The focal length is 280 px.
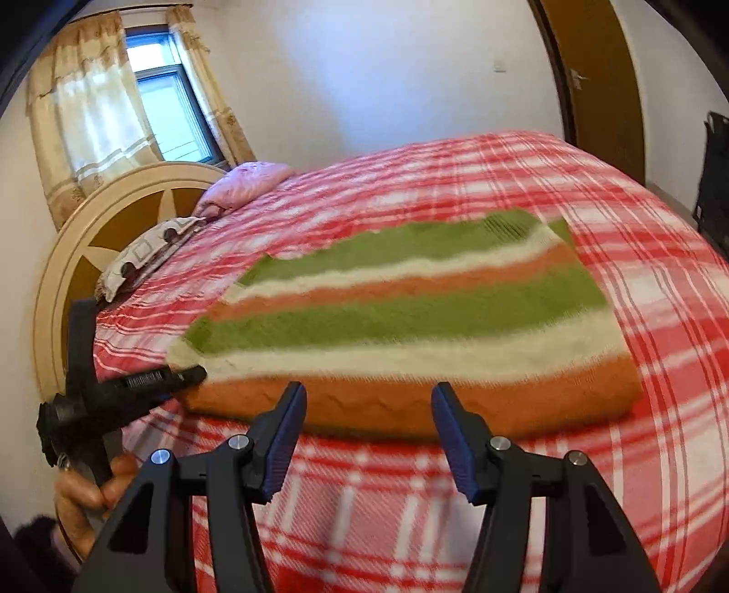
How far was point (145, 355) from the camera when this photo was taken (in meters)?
0.36

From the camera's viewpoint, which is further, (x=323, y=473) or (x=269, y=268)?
(x=269, y=268)

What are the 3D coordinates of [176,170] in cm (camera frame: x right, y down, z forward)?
(-115.5, -86.5, 123.1)

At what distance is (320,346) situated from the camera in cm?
22.5

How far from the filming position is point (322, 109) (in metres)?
1.83

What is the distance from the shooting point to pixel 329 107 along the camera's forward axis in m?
1.81

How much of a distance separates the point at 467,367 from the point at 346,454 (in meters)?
0.10

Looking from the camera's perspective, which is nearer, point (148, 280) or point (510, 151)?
point (510, 151)

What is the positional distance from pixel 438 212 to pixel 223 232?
790 mm

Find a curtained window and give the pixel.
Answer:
(168, 109)

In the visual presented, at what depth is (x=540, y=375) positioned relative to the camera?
145 mm

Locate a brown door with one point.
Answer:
[596,82]

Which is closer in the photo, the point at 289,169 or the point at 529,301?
the point at 529,301

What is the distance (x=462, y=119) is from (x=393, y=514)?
7.624 ft

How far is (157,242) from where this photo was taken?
3.061 feet

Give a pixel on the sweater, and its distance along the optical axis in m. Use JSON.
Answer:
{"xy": [410, 319], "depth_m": 0.219}

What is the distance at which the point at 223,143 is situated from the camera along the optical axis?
1.51 m

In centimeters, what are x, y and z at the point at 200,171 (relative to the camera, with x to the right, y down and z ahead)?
(-107.7, -91.7, 139.6)

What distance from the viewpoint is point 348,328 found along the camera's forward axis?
23.2 centimetres

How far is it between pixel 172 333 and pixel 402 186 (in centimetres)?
53.9

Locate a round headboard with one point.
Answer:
[59,282]
